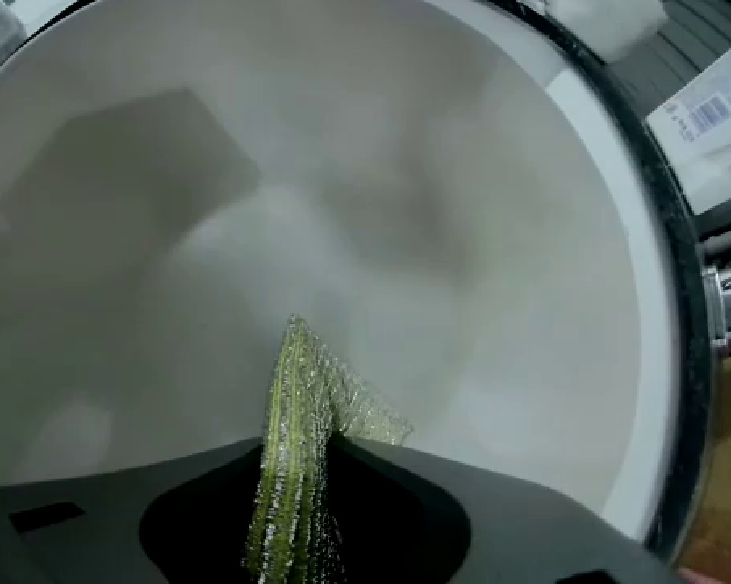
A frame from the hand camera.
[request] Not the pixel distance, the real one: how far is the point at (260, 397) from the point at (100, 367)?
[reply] Approximately 0.088 meters
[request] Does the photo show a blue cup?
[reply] No
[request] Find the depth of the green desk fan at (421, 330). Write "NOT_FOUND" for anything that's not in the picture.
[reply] NOT_FOUND
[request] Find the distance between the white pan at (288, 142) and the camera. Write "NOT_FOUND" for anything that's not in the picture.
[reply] Approximately 0.130 meters
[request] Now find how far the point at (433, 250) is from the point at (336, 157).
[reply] Approximately 0.083 meters
